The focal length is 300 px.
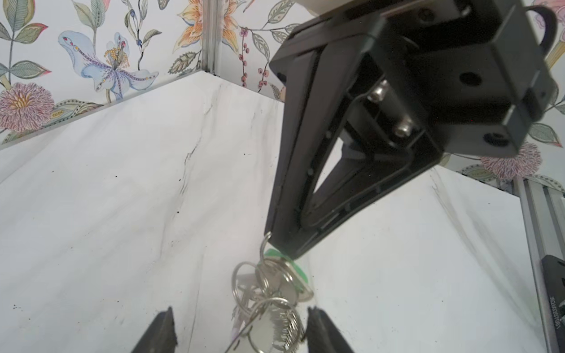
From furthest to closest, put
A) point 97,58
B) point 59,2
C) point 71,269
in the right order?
point 97,58 > point 59,2 > point 71,269

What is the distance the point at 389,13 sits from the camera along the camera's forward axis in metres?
0.116

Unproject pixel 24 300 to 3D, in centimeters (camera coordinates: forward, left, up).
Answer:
(26.8, 25.1, -11.3)

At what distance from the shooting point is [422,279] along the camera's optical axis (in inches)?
15.71

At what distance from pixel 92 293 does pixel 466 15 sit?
35.2 cm

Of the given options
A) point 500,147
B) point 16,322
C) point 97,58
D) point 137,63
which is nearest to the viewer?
point 500,147

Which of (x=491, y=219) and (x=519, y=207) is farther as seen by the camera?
(x=519, y=207)

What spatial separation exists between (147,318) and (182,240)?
9.5cm

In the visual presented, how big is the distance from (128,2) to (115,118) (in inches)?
8.64

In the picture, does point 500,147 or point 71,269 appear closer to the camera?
point 500,147

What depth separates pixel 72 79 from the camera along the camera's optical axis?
1.641 feet

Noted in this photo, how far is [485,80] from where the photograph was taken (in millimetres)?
110

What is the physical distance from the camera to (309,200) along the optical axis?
0.124m

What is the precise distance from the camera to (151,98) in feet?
1.970

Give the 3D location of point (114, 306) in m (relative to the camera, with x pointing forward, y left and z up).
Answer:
(0.286, 0.168, -0.119)

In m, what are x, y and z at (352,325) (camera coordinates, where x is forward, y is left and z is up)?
(0.333, -0.068, -0.141)

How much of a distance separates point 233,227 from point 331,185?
27.0cm

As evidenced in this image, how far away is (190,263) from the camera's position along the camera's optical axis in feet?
1.119

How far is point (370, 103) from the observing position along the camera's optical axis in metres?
0.127

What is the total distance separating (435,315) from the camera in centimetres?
36.4

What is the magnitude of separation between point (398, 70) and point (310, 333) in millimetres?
91

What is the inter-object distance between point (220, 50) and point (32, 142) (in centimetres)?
51.6
